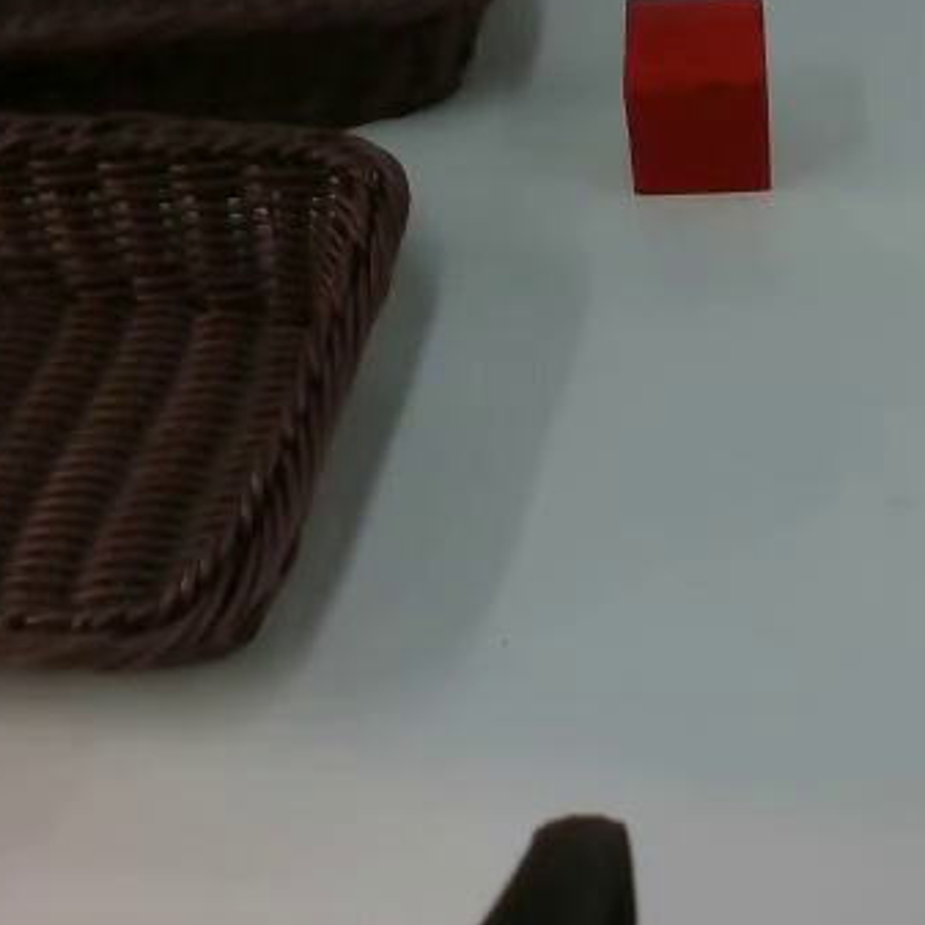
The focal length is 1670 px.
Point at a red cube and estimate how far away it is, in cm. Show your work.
Pixel: (698, 91)
Edge pixels: (624, 93), (769, 93)
Apparent size = 769 - 624 = 145 px
Actual size ~ 4.8 cm
Depth = focal length * actual size / apparent size = 1670 * 4.8 / 145 = 55.3 cm
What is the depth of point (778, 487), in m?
0.505
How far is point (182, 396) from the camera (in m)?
0.523
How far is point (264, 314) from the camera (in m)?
0.543
